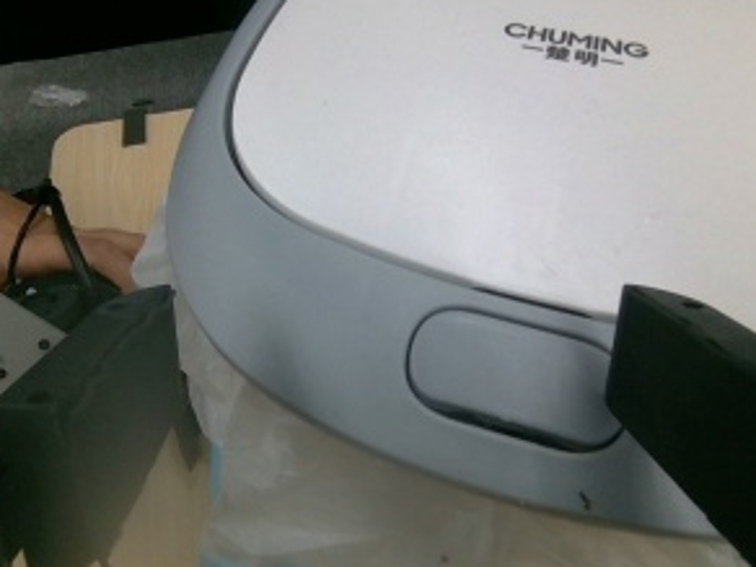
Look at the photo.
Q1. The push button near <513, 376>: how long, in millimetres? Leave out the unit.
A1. 37

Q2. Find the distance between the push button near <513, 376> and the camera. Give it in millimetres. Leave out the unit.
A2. 104

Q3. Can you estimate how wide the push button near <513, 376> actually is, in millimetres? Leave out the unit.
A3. 21

